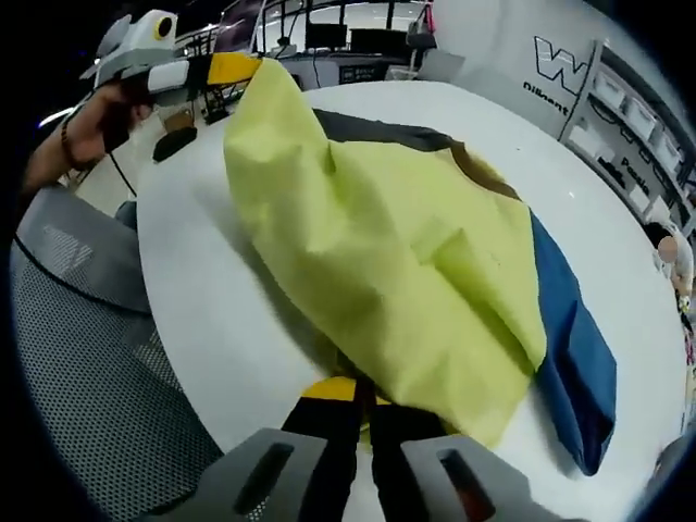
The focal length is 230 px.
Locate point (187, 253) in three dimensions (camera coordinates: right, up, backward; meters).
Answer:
(-0.149, 0.016, -0.155)

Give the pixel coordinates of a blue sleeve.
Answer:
[576, 348]

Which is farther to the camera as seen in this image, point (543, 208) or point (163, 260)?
point (543, 208)

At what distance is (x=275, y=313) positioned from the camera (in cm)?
13.6

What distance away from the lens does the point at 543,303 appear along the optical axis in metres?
0.146

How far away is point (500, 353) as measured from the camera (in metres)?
0.127

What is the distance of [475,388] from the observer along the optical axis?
0.114 meters

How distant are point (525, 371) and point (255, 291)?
19.5cm

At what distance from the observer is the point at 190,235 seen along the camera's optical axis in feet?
0.545

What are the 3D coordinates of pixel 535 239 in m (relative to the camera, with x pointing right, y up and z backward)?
(0.169, 0.032, -0.176)

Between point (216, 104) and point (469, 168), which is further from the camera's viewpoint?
point (216, 104)

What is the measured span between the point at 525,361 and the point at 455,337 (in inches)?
2.45

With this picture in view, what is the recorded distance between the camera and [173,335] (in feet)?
0.391

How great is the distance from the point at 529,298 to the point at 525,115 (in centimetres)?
110.2

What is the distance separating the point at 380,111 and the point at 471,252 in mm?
347

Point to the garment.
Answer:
(412, 261)

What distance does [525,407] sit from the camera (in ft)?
0.351

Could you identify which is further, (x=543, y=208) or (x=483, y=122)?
(x=483, y=122)

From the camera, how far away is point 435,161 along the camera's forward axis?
0.778 feet

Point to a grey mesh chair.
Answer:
(87, 326)
